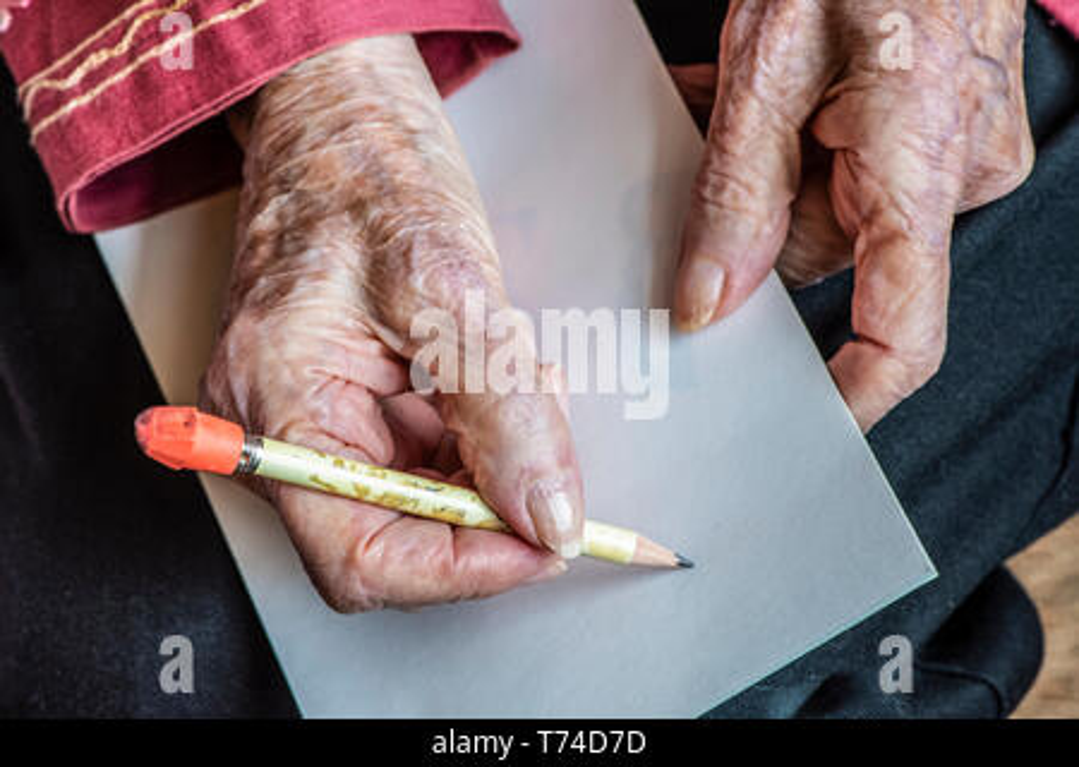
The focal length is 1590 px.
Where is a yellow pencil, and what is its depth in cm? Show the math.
Location: (356, 480)
Opposite edges: (135, 423), (691, 566)
Size in pixels = sqrt((691 - 135)**2 + (566 - 423)**2) = 574 px
True size ~ 14.6 cm
Depth = focal length * true size / size in pixels = 1590 * 14.6 / 574 = 40.4 cm
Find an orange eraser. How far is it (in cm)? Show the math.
Location: (190, 439)
Opposite edges: (135, 425), (240, 451)
Size in pixels = sqrt((240 - 135)**2 + (451 - 425)**2) = 108 px
True size ~ 2.6 cm
Depth = focal length * true size / size in pixels = 1590 * 2.6 / 108 = 38.3 cm
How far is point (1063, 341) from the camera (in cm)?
49.8
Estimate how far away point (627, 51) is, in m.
0.47
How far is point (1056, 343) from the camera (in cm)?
49.7
